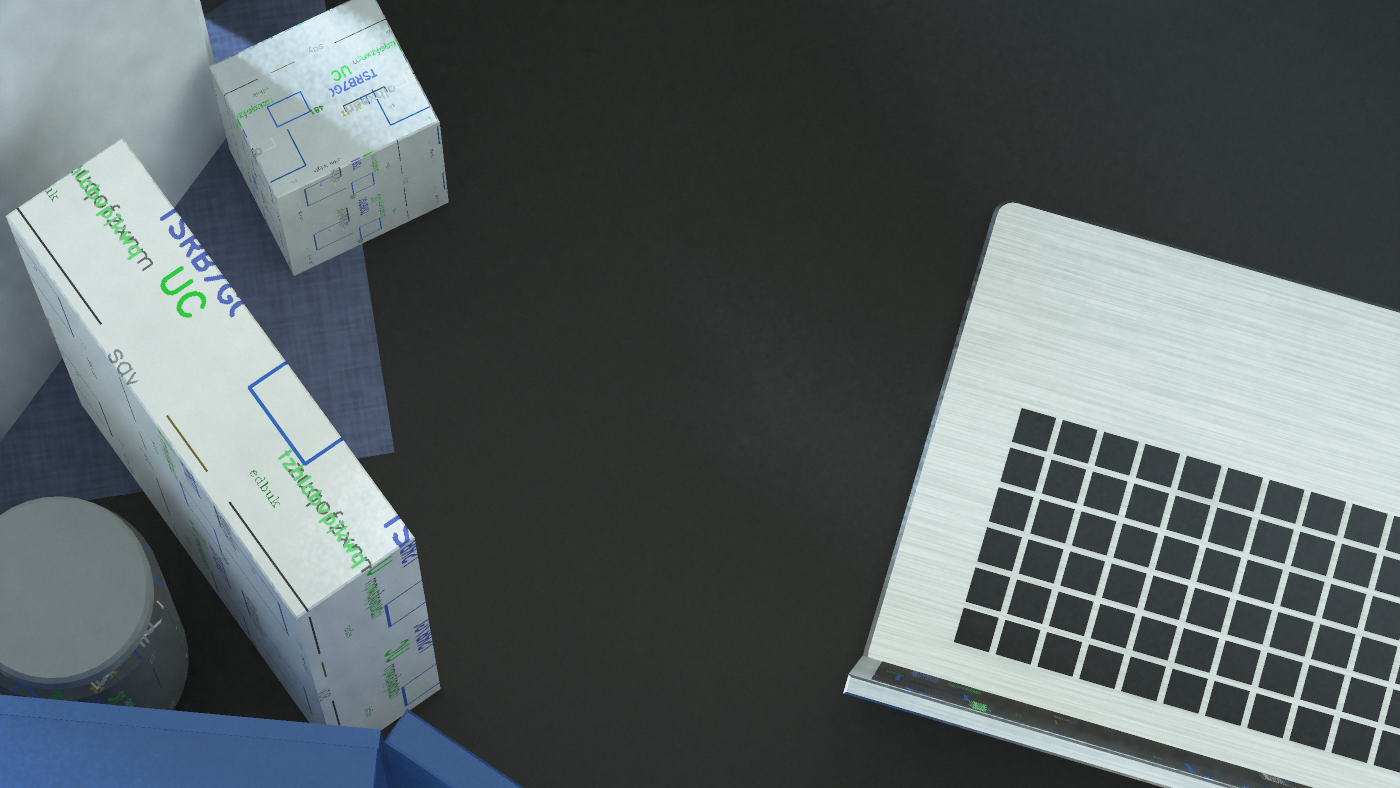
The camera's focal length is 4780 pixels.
Input: Depth reading at the jar at column 85, row 609?
1) 2.99m
2) 1.96m
Output: 2)
Input: Please tell me the depth of the box at column 229, row 445 as seen from the camera.
1) 1.84m
2) 3.10m
Output: 1)
Input: what depth is the spot at pixel column 1175, row 45 at
1) 2.18m
2) 1.25m
Output: 1)
